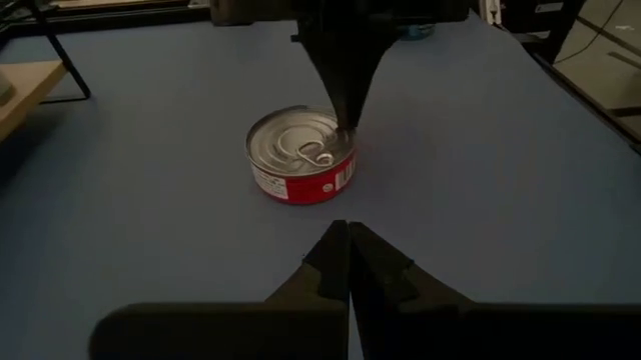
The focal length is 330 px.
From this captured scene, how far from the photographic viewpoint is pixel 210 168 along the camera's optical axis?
27.6 cm

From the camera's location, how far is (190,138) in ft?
1.004

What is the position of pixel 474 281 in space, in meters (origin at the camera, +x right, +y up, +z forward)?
(0.091, -0.060, 0.195)

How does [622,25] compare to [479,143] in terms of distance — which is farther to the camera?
[622,25]

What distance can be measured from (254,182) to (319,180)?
6.3cm

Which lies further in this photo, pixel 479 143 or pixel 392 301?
pixel 479 143

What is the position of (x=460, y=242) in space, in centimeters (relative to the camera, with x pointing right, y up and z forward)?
(9.1, -3.9, 21.4)

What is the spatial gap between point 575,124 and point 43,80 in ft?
1.644

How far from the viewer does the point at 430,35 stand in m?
0.431

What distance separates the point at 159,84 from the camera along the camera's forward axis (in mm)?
380

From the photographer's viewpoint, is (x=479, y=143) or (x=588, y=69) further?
(x=588, y=69)

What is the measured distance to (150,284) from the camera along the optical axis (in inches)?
8.08

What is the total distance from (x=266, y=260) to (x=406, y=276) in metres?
0.157

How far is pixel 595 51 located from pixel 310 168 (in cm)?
254.5

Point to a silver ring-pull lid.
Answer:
(301, 160)

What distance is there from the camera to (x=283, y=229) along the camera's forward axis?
0.229 m

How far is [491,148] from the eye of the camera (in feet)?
0.900

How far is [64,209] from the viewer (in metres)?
0.252
